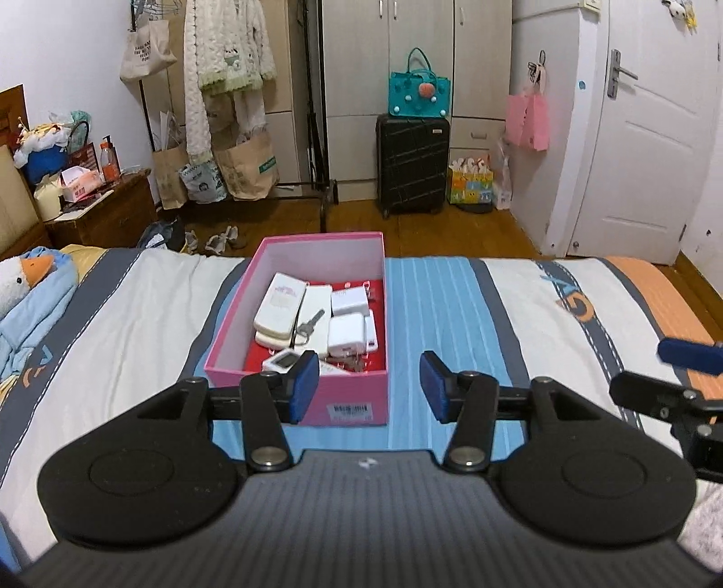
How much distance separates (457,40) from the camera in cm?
140.7

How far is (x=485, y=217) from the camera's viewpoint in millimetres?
1803

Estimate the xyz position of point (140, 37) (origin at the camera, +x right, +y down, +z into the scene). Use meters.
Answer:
(-1.097, -1.176, 1.040)

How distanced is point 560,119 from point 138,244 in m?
1.793

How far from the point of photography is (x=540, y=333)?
1.574 feet

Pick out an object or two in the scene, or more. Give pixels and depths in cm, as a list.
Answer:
- bed [452,308]: 56.1 cm

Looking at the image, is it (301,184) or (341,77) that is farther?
(301,184)

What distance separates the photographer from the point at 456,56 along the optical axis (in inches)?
57.66

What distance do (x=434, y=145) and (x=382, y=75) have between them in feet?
1.495

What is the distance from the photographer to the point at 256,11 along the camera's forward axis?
118.6 centimetres

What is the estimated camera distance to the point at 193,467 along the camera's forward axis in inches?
1.99

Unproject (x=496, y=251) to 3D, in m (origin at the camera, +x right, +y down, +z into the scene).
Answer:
(0.634, -0.126, 1.532)

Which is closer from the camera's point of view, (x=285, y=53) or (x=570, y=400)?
(x=570, y=400)

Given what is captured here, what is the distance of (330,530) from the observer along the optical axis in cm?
4.1

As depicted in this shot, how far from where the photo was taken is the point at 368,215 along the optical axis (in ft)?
5.969

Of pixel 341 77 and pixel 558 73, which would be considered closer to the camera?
pixel 558 73

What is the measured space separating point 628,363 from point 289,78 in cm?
186.1

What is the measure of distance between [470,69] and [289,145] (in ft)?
3.630
